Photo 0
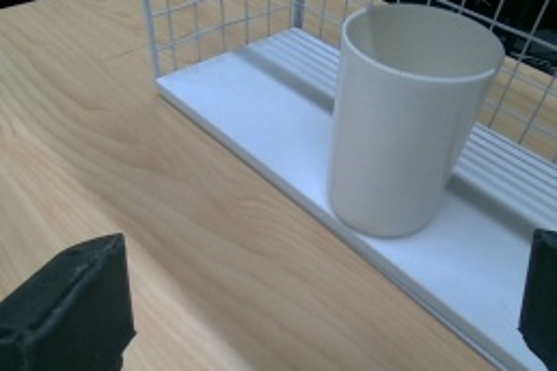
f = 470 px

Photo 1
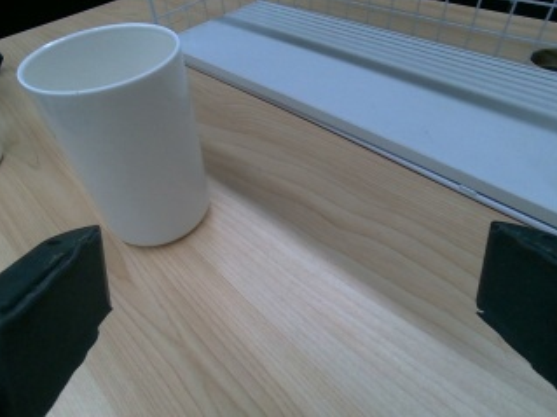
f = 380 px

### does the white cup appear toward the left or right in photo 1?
Left

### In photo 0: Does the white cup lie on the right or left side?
Right

